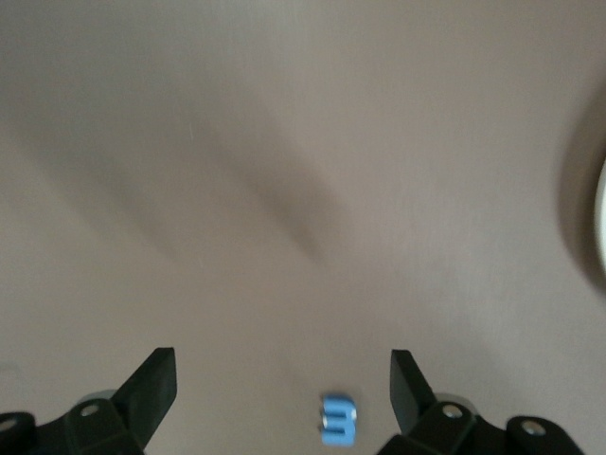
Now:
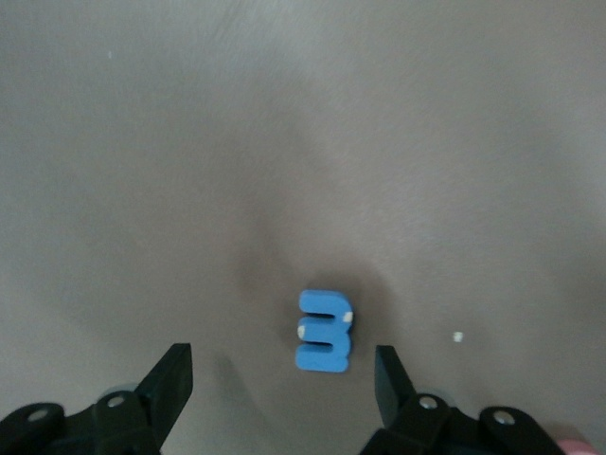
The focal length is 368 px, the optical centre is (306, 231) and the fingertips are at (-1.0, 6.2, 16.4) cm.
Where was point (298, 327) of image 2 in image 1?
[323, 422]
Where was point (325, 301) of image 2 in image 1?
[339, 406]
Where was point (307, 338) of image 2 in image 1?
[329, 428]
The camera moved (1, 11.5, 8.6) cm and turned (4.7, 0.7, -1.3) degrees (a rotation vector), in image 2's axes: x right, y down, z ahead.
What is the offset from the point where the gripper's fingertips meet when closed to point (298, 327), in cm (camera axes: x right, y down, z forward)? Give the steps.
Same point in image 1: (323, 422)
Lens distortion: small
Corrected for the turn = (323, 422) rotated by (-4.7, -0.7, 1.3) degrees = (314, 462)
Disparity in y = 462 - 327 = 135 px
Pixels from centre = 462 - 231 = 231 px
Depth = (focal length * move down - pixels from centre * move ahead) / disparity = (368 * 11.5 - 231 * 8.6) / 135 = (4232 - 1986.6) / 135 = 2245.4 / 135 = 16.6 cm
Right of the camera = (x - centre x) * depth / focal length = (298 - 306) * 16.6 / 368 = -0.4 cm
Down from the camera = (y - centre y) * depth / focal length = (327 - 231) * 16.6 / 368 = 4.3 cm
From the fingertips = (right, down, depth) - fingertips = (-0.4, 4.3, 16.6) - (-1.0, 6.2, 16.4) = (0.6, -1.9, 0.2) cm
Would the fingertips close on that exact spot? no
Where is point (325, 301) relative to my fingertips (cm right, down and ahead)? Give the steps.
Same point in image 1: (339, 406)
Lens distortion: small
Corrected for the turn = (339, 406) rotated by (-4.7, -0.7, 1.3) degrees = (331, 445)
Disparity in y = 445 - 301 = 144 px
Pixels from centre = 445 - 231 = 214 px
Depth = (focal length * move down - pixels from centre * move ahead) / disparity = (368 * 11.5 - 214 * 8.6) / 144 = (4232 - 1840.4) / 144 = 2391.6 / 144 = 16.6 cm
Right of the camera = (x - centre x) * depth / focal length = (325 - 306) * 16.6 / 368 = 0.9 cm
Down from the camera = (y - centre y) * depth / focal length = (301 - 231) * 16.6 / 368 = 3.2 cm
From the fingertips = (right, down, depth) - fingertips = (0.9, 3.2, 16.6) - (-1.0, 6.2, 16.4) = (1.9, -3.0, 0.2) cm
Would the fingertips close on that exact spot? no
